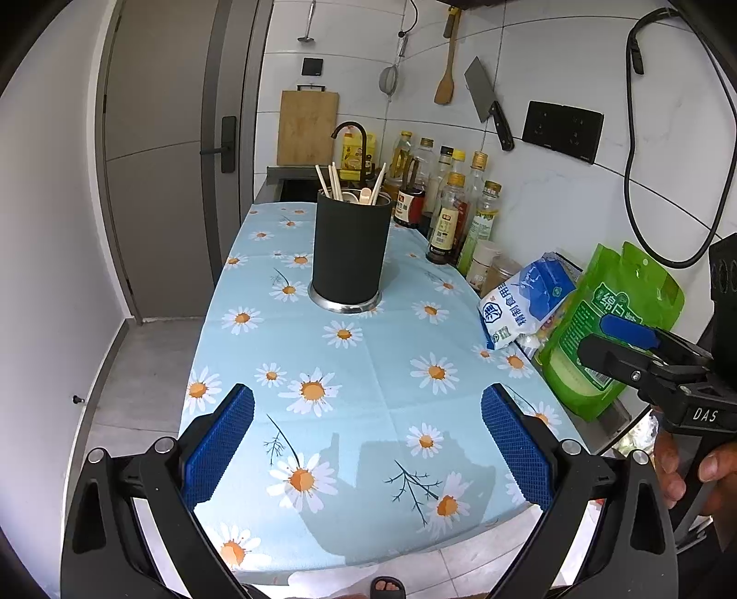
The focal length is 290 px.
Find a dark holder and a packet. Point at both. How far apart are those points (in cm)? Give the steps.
Dark holder: at (351, 233), depth ≈ 36.1 cm
Packet: at (515, 308), depth ≈ 41.3 cm
Gap across the image ≈ 27.4 cm
Depth gap = 41.3 − 36.1 = 5.2 cm
Straight-line distance = √(gap across the image² + depth gap²) = √(27.4² + 5.2²) = 27.9 cm
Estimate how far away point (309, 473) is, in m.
0.224
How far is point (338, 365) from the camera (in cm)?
34.0
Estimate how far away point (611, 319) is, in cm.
17.8
